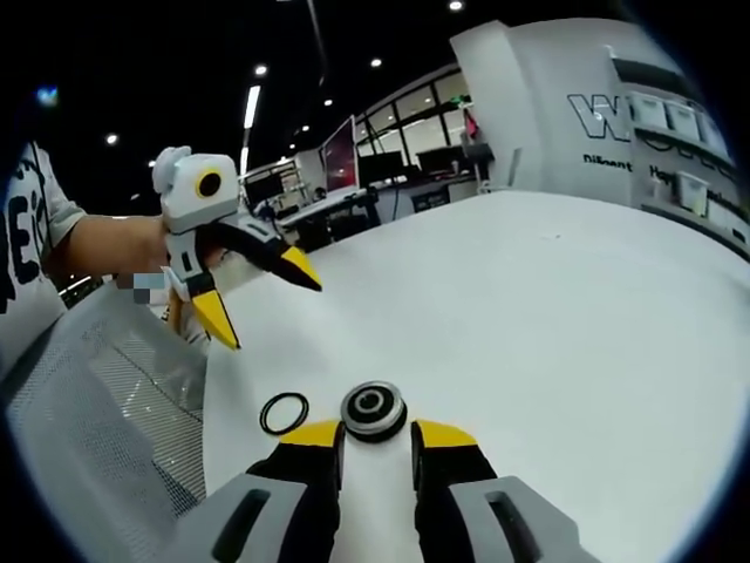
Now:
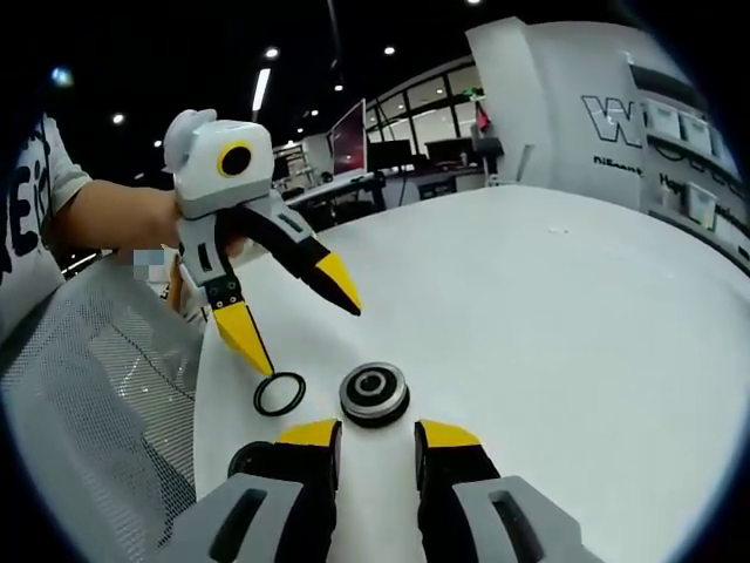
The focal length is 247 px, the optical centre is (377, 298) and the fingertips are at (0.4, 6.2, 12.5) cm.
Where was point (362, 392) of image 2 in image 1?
[362, 409]
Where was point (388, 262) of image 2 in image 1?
[382, 278]
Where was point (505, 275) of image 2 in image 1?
[497, 285]
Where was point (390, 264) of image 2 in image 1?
[385, 281]
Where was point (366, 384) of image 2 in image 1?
[365, 402]
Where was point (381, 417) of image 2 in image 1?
[379, 432]
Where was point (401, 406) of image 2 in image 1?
[398, 422]
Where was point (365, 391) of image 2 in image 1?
[364, 408]
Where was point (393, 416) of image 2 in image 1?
[391, 432]
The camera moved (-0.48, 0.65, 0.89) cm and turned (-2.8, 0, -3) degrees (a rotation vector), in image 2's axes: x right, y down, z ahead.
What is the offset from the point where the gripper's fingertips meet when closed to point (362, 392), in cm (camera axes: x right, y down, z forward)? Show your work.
In image 1: (362, 409)
Lens distortion: small
With the camera's turn undone = (362, 409) rotated by (2.8, 0, 3) degrees = (357, 394)
Disparity in x = 357 - 362 = -5 px, too small to triangulate
Depth: about 13.9 cm
Right of the camera: about -0.9 cm
Down from the camera: about 5.6 cm
From the fingertips = (right, down, depth) - fingertips = (-0.9, 5.6, 13.9) - (0.4, 6.2, 12.5) = (-1.3, -0.6, 1.4) cm
Would closing now pinch that exact spot? maybe
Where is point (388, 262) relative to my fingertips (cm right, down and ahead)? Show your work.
In image 1: (382, 278)
Lens distortion: small
With the camera's turn undone = (382, 278) rotated by (2.8, 0, 3) degrees = (383, 266)
Disparity in x = 383 - 388 = -5 px, too small to triangulate
Depth: about 35.1 cm
Right of the camera = (x - centre x) * depth / focal length = (388 - 377) * 35.1 / 247 = 1.6 cm
Down from the camera = (y - centre y) * depth / focal length = (262 - 298) * 35.1 / 247 = -5.1 cm
From the fingertips = (right, down, depth) - fingertips = (1.6, -5.1, 35.1) - (0.4, 6.2, 12.5) = (1.2, -11.3, 22.6) cm
Would closing now pinch that exact spot? no
